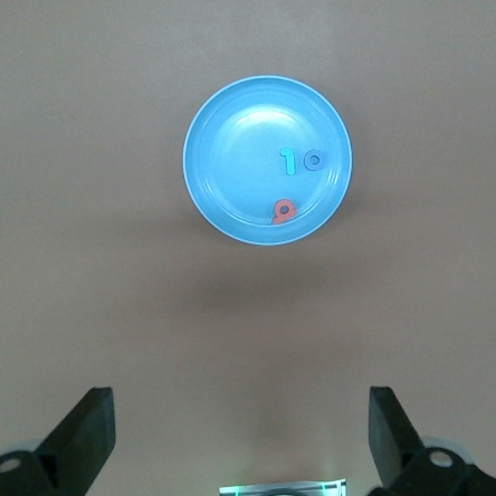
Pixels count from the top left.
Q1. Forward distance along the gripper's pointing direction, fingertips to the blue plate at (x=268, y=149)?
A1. approx. 371 millimetres

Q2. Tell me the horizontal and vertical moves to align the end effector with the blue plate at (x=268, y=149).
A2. right 7 millimetres, up 131 millimetres

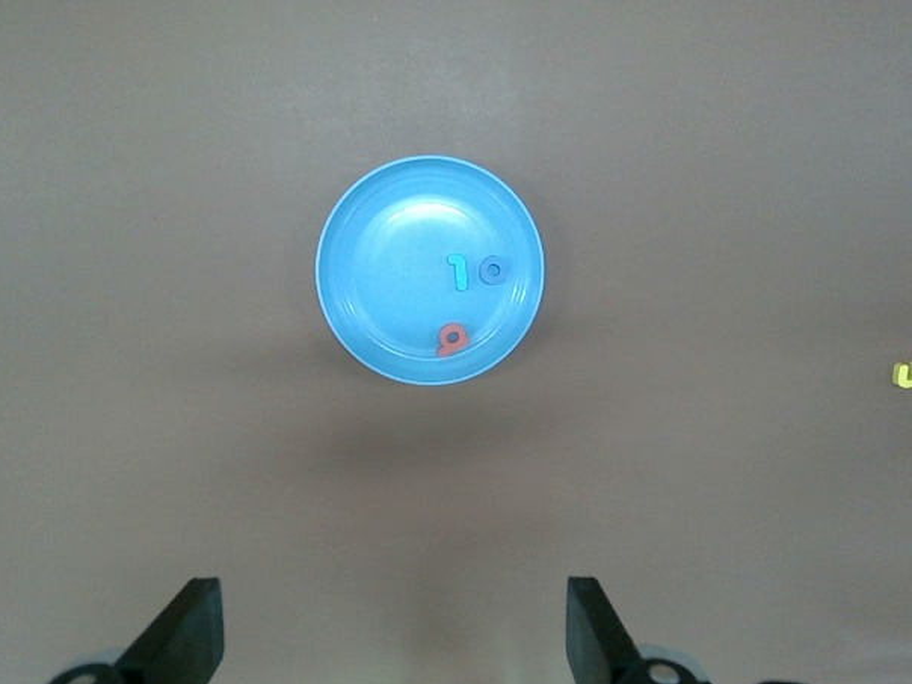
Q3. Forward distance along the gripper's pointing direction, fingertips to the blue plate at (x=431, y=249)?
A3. approx. 370 millimetres

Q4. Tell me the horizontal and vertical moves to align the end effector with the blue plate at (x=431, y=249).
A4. right 7 millimetres, up 136 millimetres

